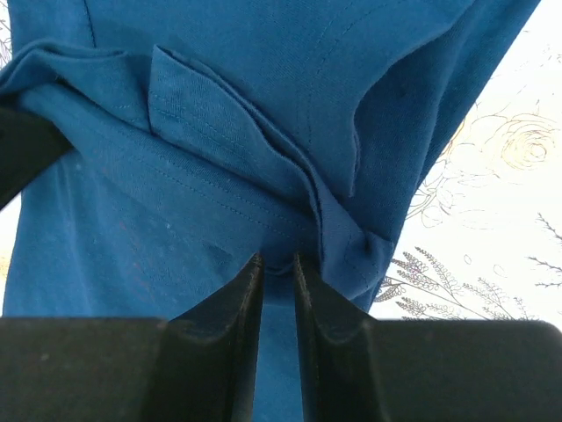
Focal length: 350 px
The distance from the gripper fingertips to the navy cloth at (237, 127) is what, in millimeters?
58 millimeters
